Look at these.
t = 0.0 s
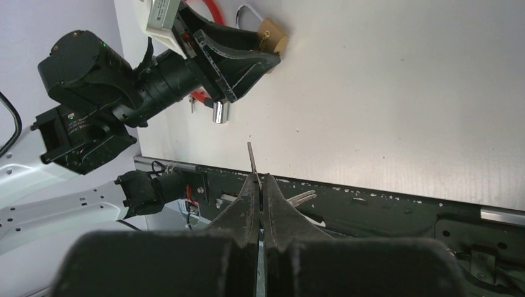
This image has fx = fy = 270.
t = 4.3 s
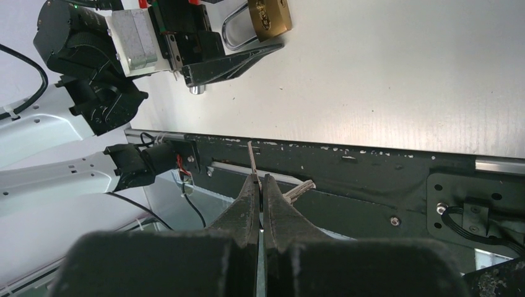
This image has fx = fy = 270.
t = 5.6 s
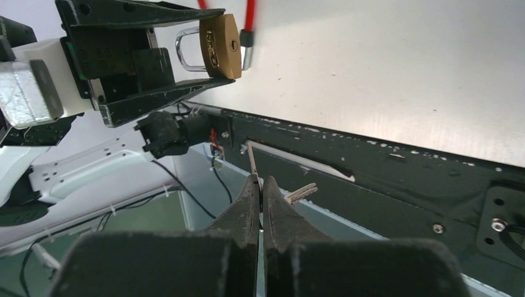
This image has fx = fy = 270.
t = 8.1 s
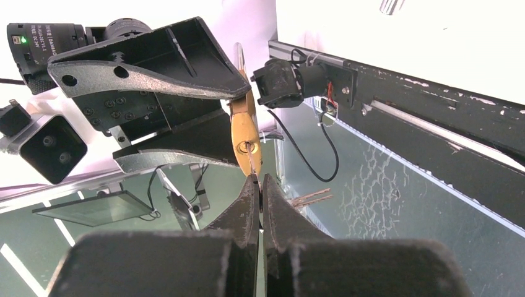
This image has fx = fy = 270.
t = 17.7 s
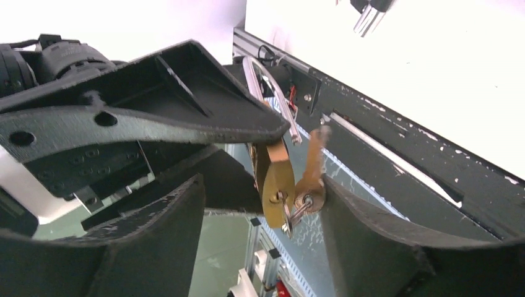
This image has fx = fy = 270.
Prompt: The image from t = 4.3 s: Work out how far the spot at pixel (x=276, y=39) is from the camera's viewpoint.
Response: 322 mm

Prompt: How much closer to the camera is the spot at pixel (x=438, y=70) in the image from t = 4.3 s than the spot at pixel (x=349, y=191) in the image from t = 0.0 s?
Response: 110 mm

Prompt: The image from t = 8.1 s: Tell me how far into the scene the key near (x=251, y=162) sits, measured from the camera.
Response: 168 mm

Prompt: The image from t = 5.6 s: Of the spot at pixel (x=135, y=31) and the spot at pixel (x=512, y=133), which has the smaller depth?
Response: the spot at pixel (x=512, y=133)

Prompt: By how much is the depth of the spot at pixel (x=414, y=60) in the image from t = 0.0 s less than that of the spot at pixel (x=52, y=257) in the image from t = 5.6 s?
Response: 400 mm

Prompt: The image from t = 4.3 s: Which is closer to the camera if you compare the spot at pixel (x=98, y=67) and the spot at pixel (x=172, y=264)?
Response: the spot at pixel (x=172, y=264)

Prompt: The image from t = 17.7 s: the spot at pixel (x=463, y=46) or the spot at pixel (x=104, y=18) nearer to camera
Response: the spot at pixel (x=463, y=46)

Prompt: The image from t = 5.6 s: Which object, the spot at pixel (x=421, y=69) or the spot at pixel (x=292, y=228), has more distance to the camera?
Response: the spot at pixel (x=421, y=69)

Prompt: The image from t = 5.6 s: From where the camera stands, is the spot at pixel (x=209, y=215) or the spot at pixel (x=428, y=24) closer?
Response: the spot at pixel (x=428, y=24)

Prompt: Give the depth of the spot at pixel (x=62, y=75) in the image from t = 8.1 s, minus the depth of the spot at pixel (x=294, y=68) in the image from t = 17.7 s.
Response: -368 mm

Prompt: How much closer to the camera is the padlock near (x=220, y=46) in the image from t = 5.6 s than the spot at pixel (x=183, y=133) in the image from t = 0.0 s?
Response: 347 mm

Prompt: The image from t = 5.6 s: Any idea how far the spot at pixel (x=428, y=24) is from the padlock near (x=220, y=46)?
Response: 187 mm

